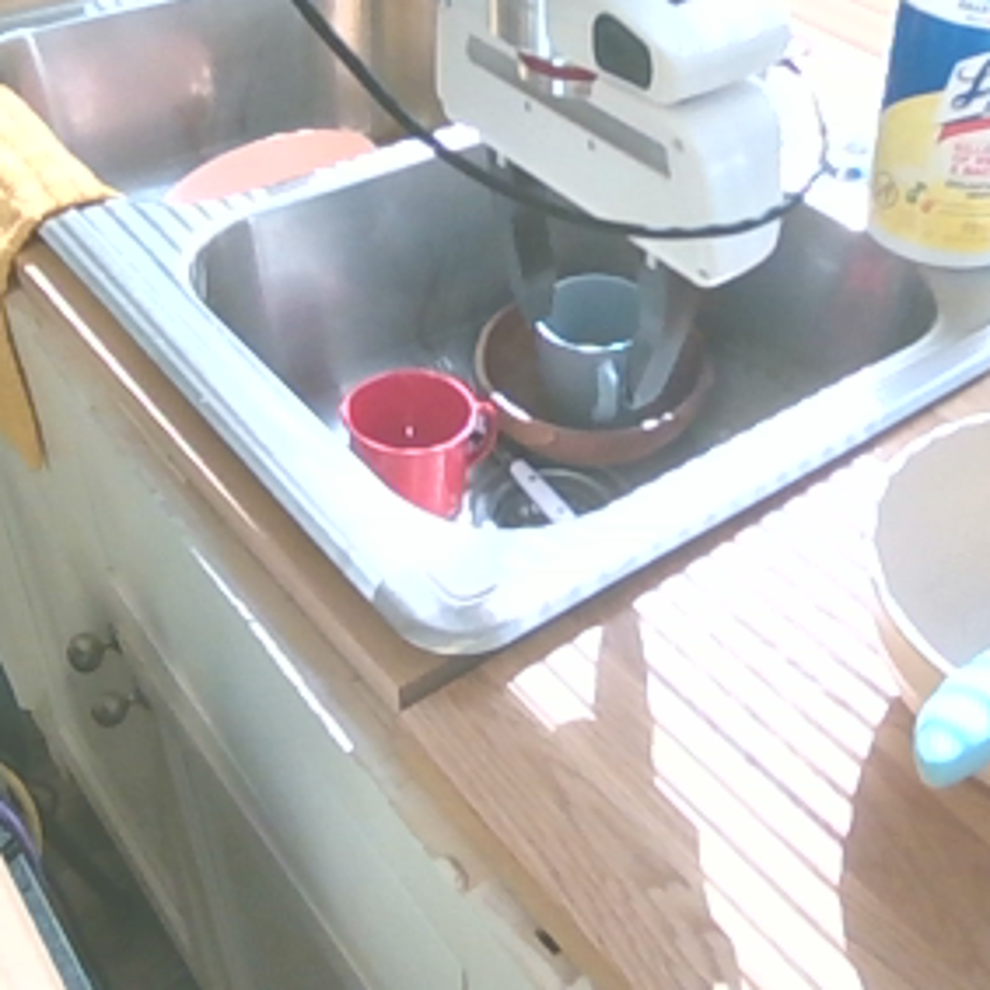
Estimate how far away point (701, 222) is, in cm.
52.6
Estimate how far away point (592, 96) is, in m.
0.563
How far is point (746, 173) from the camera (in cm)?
51.9
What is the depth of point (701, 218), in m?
0.525
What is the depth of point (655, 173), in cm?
54.3
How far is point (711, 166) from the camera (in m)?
0.508
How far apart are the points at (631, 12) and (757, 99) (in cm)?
5.9
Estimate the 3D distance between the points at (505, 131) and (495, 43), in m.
0.040
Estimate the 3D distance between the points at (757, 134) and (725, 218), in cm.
3.3
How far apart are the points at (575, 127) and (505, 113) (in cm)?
5.3
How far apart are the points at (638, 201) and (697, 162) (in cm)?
5.4
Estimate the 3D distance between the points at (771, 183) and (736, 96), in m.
0.038
